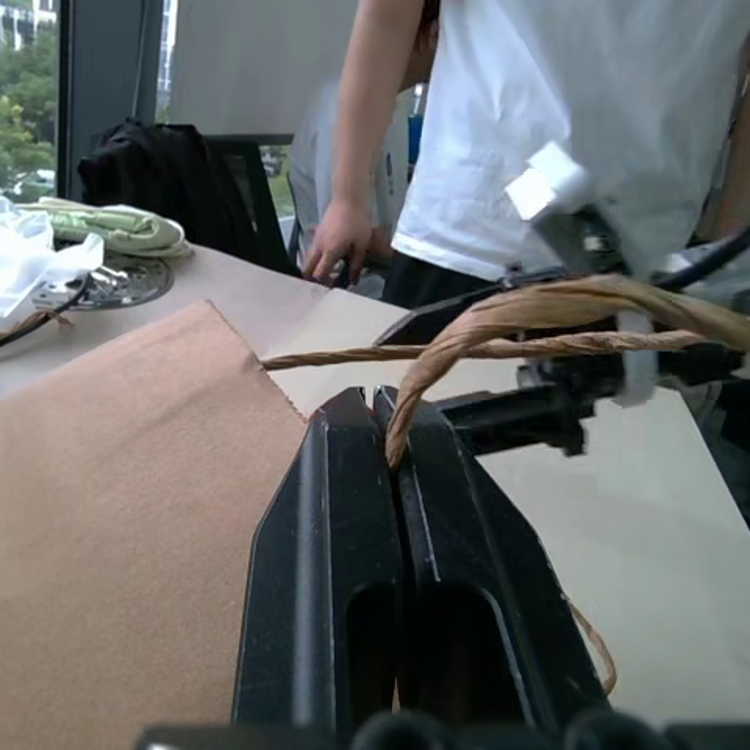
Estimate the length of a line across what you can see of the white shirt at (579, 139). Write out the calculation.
Actual size: about 36.4 cm
Edges: (424, 139), (725, 139)
Size in the image = 725 - 424 = 301 px
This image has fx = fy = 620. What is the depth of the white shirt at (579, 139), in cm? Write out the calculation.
Distance = focal length * actual size / size in the image = 620 * 36.4 / 301 = 75.0 cm
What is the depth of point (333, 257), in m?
0.828
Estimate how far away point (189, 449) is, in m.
0.133
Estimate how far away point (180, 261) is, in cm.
72.0
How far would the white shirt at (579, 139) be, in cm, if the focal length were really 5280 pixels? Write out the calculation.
Distance = focal length * actual size / size in the image = 5280 * 36.4 / 301 = 638.5 cm
